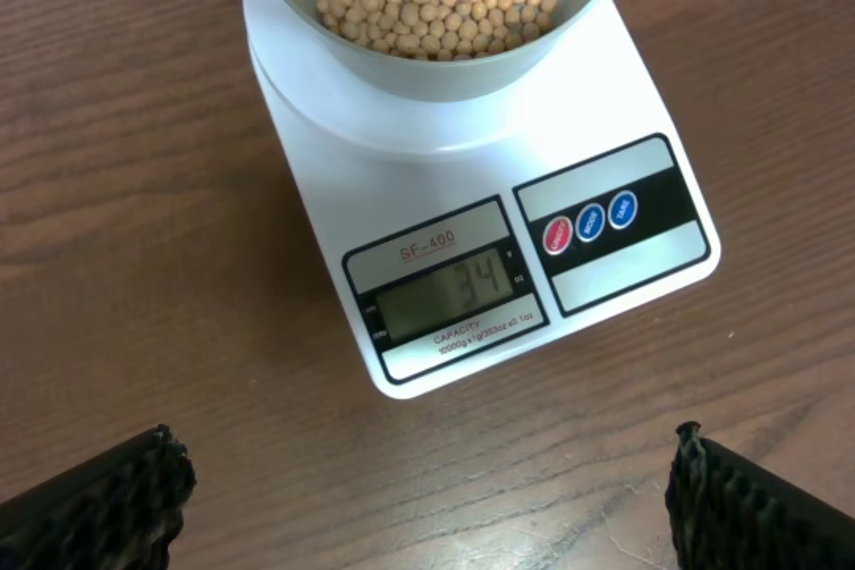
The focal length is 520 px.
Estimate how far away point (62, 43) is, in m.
0.232
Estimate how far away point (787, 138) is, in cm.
23.4
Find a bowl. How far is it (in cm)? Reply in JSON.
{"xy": [440, 81], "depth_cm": 17.2}
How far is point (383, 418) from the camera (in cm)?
21.3
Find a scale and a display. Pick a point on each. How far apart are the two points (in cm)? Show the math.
Scale: pixel (509, 212), depth ≈ 20.6 cm
Display: pixel (466, 285), depth ≈ 20.4 cm
Difference in the image plane ≈ 3.4 cm
Depth difference = 20.6 − 20.4 = 0.2 cm
Distance = √(difference in the image plane² + depth difference²) = √(3.4² + 0.2²) = 3.4 cm
